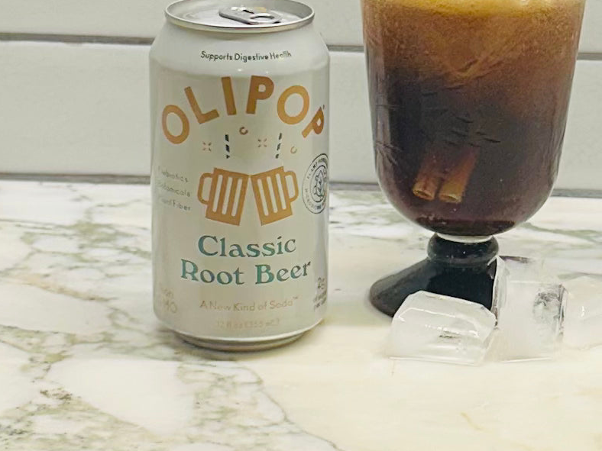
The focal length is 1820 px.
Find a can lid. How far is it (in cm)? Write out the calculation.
Position in the image: (238, 12)
Edge pixels: (165, 12), (312, 14)
Apparent span = sqrt((312 - 165)**2 + (14 - 12)**2) = 147 px
Physical span ~ 5.5 cm
Distance = focal length * physical span / apparent span = 1820 * 5.5 / 147 = 68.1 cm
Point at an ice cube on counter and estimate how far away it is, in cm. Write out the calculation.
Position in the image: (441, 330)
Edge pixels: (390, 327), (492, 331)
Apparent span = sqrt((492 - 390)**2 + (331 - 327)**2) = 102 px
Physical span ~ 3.9 cm
Distance = focal length * physical span / apparent span = 1820 * 3.9 / 102 = 69.6 cm
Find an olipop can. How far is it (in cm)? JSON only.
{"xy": [238, 172], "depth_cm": 65.7}
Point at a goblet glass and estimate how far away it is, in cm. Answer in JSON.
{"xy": [467, 77], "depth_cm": 67.5}
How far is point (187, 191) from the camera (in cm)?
66.4
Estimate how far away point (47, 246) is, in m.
0.79
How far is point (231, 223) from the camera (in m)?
0.66
